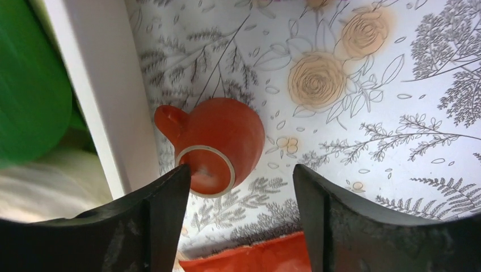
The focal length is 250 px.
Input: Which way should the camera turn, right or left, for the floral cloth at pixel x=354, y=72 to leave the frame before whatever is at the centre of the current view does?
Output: left
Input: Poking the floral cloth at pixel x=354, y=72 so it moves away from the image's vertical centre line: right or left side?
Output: left
